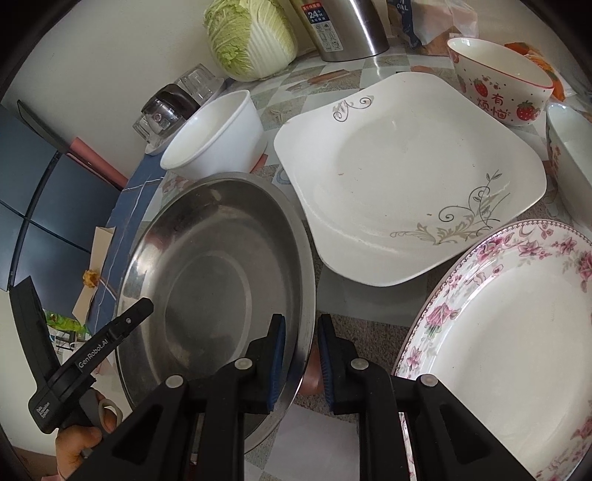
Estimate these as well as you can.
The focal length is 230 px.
How far away from the viewer does the spot at (158, 220) sit? In centimeters, please. Roughly is fine.
20 cm
How far away from the viewer does the spot at (122, 267) sit? In centimeters, please. Roughly is fine.
29 cm
How far away from the viewer does the spot at (135, 133) sit? In centimeters, please. Roughly is fine.
70 cm
